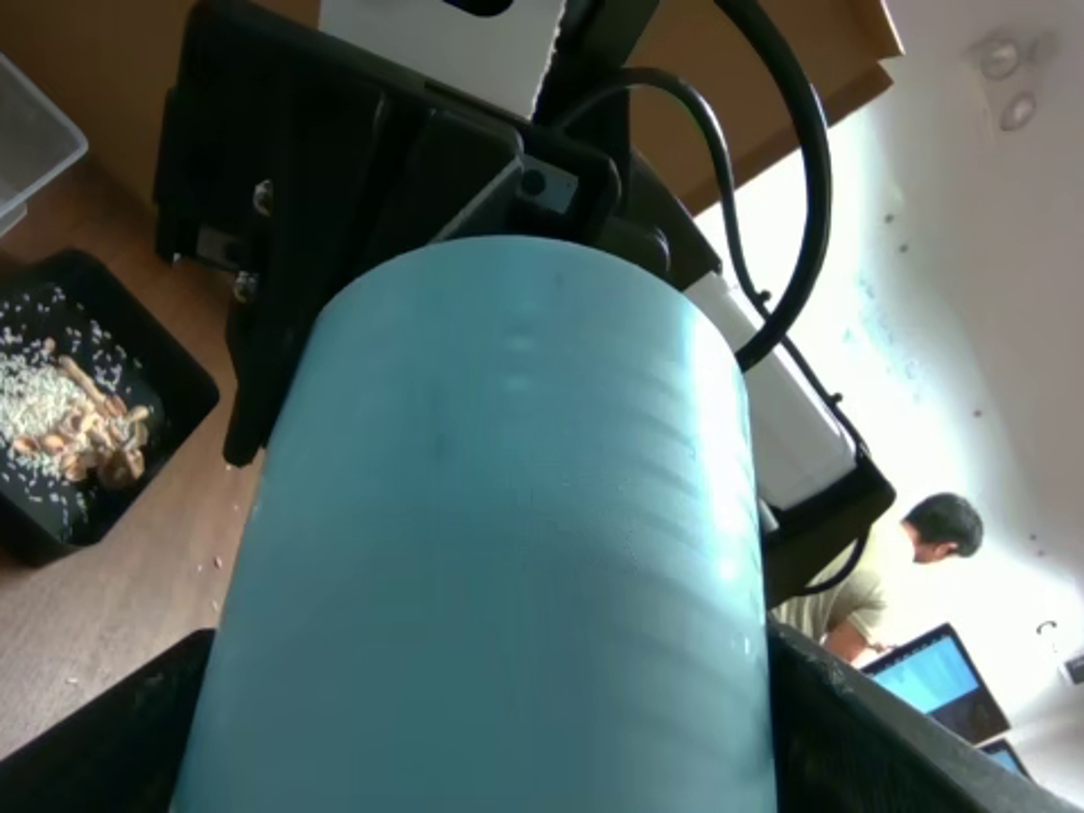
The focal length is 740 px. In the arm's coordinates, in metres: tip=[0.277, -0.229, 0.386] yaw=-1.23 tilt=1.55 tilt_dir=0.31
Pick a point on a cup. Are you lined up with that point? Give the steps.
Cup: pixel (497, 497)
Spot straight below the gripper: (492, 667)
Offset right in the picture ≈ -0.024 m
Offset up in the picture ≈ -0.005 m, ignoring height (the point only appears above the landing spot because of the viewpoint)
Picture right, in the arm's axes = (cos(yaw), sin(yaw)) = (cos(-1.23), sin(-1.23)) = (0.334, -0.942)
Picture up, in the arm's axes = (-sin(yaw), cos(yaw)) = (0.942, 0.334)
Move = offset right · picture right + offset up · picture up = -0.024 · (0.334, -0.942) + (-0.005) · (0.942, 0.334) = (-0.013, 0.021) m
New position = tip + move = (0.277, -0.229) + (-0.013, 0.021) = (0.264, -0.208) m
Length of the move = √((-0.013)² + 0.021²) = 0.025 m
Lined up (within 0.02 m)? 0.025 ≥ 0.02, so no
